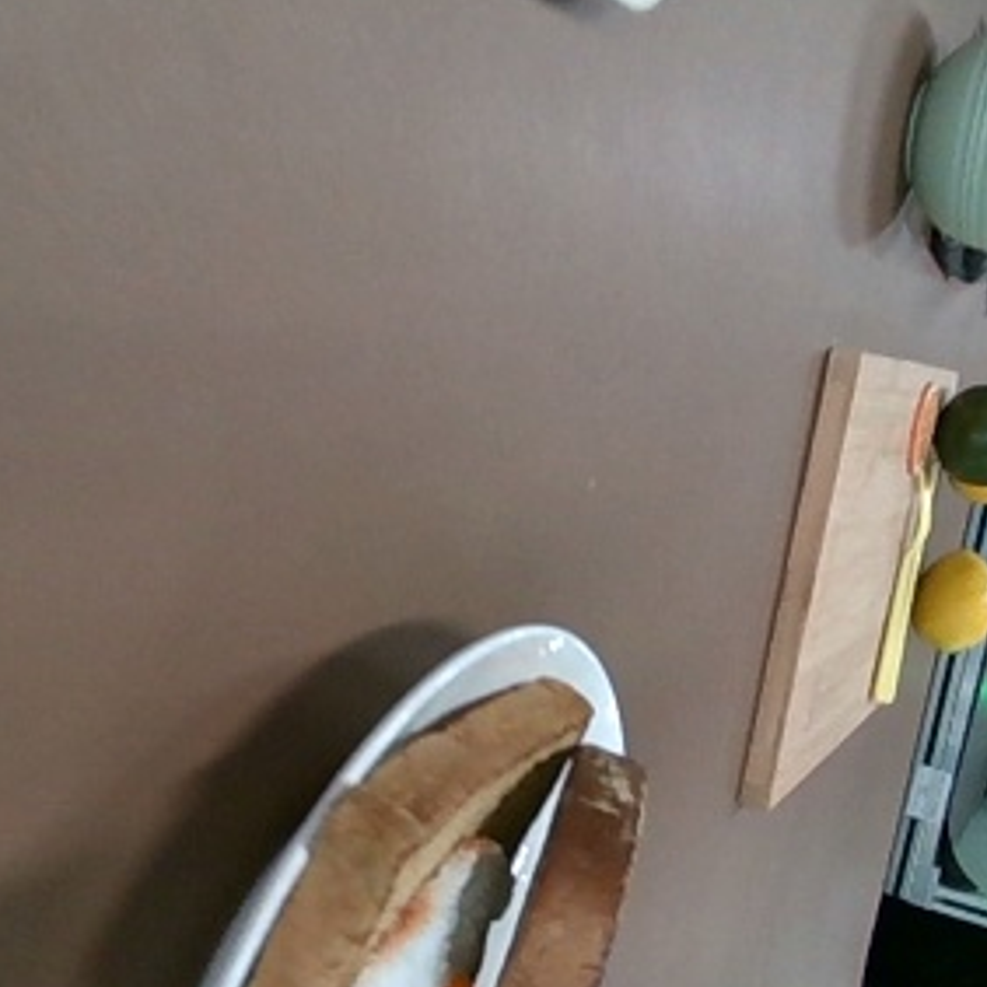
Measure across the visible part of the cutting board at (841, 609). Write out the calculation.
Actual size ≈ 24.3 cm
Endpoints: (809, 770), (892, 359)
Size in pixels = √((892 - 809)² + (770 - 359)²) = 419 px
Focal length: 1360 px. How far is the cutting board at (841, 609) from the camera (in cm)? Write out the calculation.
Distance = focal length · actual size / size in pixels = 1360 · 24.3 / 419 = 78.9 cm
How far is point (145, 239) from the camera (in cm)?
22.1
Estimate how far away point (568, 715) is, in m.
0.32
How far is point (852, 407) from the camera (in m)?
0.66
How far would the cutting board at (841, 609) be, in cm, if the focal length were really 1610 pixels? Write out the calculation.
Distance = focal length · actual size / size in pixels = 1610 · 24.3 / 419 = 93.4 cm
